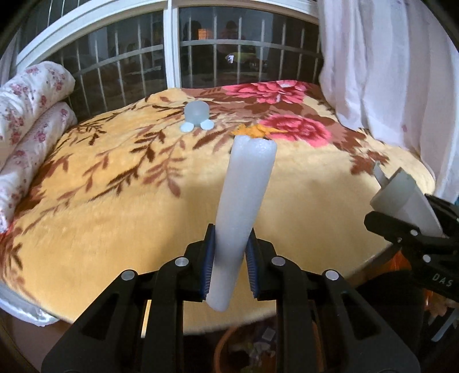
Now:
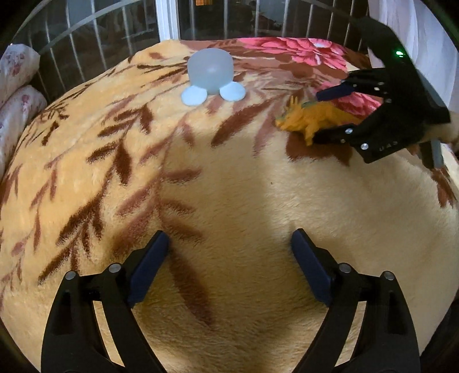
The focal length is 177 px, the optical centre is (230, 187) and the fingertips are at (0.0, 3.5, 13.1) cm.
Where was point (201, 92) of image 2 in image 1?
[191, 125]
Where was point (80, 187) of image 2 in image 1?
[125, 163]
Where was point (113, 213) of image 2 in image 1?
[144, 172]
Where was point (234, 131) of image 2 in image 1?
[204, 143]
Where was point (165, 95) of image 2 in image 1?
[171, 126]
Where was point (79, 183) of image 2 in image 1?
[124, 161]
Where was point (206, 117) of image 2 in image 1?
[192, 137]
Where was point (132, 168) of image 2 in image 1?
[155, 156]
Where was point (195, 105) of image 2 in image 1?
[187, 131]
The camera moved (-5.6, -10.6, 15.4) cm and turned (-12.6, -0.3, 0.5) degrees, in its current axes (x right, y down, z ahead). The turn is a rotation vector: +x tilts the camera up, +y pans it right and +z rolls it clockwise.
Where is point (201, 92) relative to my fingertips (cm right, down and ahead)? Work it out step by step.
Same point in image 1: (191, 125)
Lens distortion: too large to triangulate
Depth ≈ 19.2 cm
Right of the camera ≈ -3.5 cm
Down from the camera ≈ -11.5 cm
Offset = (right, down, depth) - fingertips = (-3.5, -11.5, 19.2) - (0.0, 3.5, 13.1) = (-3.5, -15.0, 6.1) cm
If I closed now, would that point be between the fingertips? no
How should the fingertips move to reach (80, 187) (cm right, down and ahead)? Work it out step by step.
Same point in image 1: (125, 163)
Lens distortion: too large to triangulate
Depth ≈ 12.3 cm
Right of the camera ≈ -14.2 cm
Down from the camera ≈ 0.0 cm
Offset = (right, down, depth) - fingertips = (-14.2, 0.0, 12.3) - (0.0, 3.5, 13.1) = (-14.2, -3.5, -0.8) cm
If I closed now, would that point be between the fingertips? no
